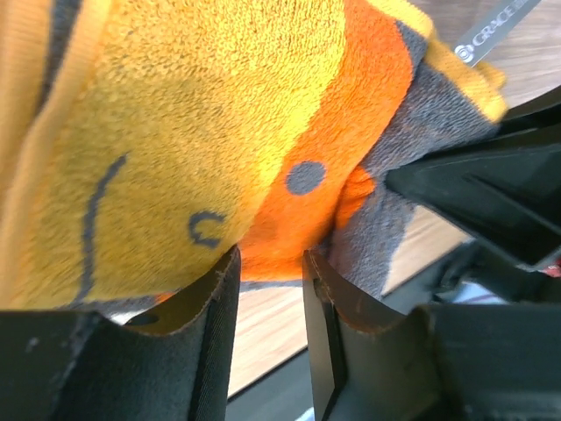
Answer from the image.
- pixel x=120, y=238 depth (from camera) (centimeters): 10
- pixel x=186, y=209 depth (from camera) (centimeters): 12
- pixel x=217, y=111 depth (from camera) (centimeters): 10
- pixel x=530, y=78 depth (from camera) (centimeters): 28
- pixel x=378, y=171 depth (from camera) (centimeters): 16
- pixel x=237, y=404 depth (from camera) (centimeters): 24
